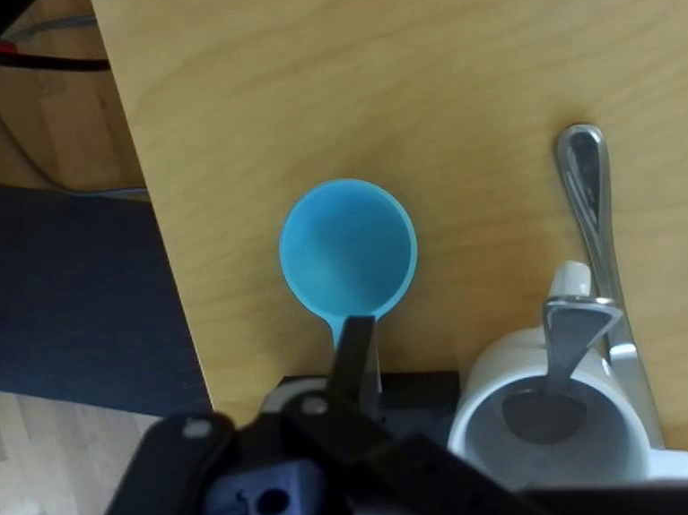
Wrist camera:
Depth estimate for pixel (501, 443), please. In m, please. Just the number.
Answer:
0.321
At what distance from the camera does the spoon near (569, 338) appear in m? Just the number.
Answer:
0.213
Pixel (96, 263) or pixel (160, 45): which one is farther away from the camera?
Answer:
pixel (96, 263)
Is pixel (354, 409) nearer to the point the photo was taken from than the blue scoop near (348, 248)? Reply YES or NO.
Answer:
YES.
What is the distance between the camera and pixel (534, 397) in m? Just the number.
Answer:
0.328
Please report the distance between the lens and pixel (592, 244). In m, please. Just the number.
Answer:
0.334
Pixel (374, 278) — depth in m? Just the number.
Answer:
0.361
